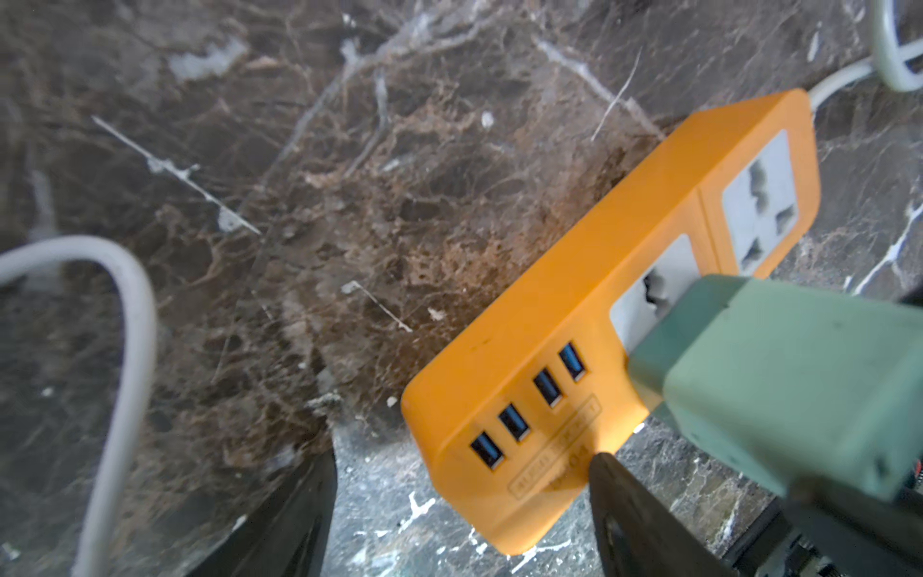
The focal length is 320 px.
Question: Estimate the left/right move needed to align the gripper with the orange power strip at (524, 399). Measure in inches.
Answer: right 0.7 in

